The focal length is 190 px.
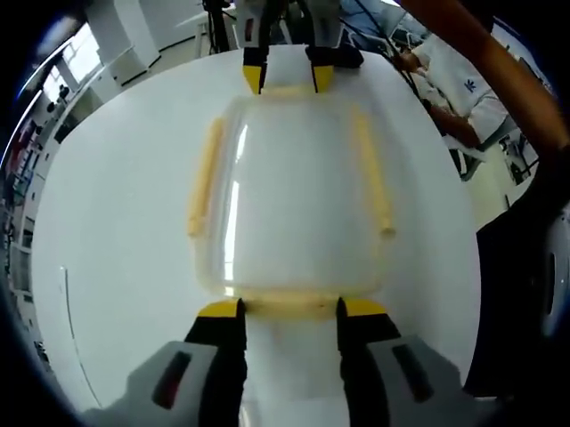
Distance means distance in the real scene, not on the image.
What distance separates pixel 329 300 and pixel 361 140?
143mm

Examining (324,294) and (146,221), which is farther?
(146,221)

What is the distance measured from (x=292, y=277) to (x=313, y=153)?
103 millimetres

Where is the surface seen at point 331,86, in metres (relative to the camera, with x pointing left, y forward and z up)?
(-0.053, 0.195, 0.161)

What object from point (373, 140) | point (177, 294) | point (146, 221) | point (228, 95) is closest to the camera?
point (177, 294)

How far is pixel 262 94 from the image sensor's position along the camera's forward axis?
190mm

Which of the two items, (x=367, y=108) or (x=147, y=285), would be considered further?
(x=367, y=108)

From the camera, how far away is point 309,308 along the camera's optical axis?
0.382ft

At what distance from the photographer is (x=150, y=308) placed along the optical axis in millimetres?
114

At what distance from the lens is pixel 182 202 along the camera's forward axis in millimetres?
145

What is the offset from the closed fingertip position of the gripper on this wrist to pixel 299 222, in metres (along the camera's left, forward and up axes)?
(-0.010, 0.013, 0.044)

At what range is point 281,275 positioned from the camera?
0.125 m

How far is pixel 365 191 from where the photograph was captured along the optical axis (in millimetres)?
144

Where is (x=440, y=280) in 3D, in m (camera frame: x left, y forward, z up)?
(-0.131, 0.116, -0.058)

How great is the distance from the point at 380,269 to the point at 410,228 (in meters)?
0.045

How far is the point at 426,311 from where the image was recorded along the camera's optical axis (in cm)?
10.9

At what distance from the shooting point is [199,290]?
0.121 metres

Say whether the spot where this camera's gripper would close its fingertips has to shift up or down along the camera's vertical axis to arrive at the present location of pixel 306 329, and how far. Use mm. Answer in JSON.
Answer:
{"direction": "down", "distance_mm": 29}

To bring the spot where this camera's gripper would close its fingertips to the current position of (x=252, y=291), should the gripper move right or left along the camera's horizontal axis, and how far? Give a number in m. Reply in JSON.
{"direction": "left", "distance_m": 0.023}

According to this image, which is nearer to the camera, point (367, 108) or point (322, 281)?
point (322, 281)

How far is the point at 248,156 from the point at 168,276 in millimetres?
124

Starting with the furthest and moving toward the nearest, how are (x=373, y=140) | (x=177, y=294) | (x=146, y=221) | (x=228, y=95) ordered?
(x=228, y=95) → (x=373, y=140) → (x=146, y=221) → (x=177, y=294)

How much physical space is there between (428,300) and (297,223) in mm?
130

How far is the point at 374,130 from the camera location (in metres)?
0.169

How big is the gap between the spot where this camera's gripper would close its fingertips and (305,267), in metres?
0.019

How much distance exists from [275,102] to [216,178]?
0.109 meters

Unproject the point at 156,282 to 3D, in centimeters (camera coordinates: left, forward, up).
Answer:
(11.3, 12.2, -5.8)
